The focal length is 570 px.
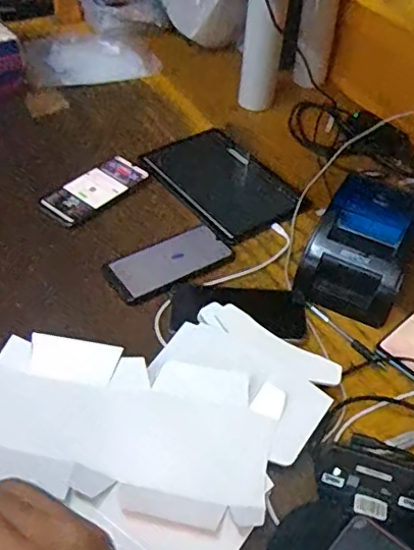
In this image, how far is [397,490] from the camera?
20.78 inches

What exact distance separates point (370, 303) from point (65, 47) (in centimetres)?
76.4

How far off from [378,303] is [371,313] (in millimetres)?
15

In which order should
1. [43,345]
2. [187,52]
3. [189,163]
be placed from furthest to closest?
[187,52], [189,163], [43,345]

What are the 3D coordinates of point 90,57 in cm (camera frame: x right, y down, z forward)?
(-21.8, -40.7, 109.0)

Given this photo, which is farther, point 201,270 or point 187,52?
point 187,52

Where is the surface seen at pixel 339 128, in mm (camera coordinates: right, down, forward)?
(231, -256, 1007)

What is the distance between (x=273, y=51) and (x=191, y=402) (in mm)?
673

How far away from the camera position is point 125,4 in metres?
1.183

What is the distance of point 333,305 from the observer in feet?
2.355

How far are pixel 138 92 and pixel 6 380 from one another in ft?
2.061

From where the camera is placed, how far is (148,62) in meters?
1.151

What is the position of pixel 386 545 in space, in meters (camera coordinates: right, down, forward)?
(0.154, 0.231, 0.477)

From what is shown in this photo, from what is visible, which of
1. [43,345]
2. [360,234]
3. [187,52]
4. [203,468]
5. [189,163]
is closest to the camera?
[203,468]

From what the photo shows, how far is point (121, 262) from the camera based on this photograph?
0.736 meters

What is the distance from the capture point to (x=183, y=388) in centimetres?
61.6

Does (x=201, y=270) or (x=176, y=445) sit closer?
(x=176, y=445)

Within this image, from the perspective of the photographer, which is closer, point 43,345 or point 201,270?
point 43,345

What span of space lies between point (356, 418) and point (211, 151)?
533 millimetres

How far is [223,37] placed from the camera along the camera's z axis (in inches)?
45.35

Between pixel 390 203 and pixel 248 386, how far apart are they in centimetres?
30.2

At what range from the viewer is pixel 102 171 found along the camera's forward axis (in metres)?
0.878

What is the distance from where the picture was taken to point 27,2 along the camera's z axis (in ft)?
5.767
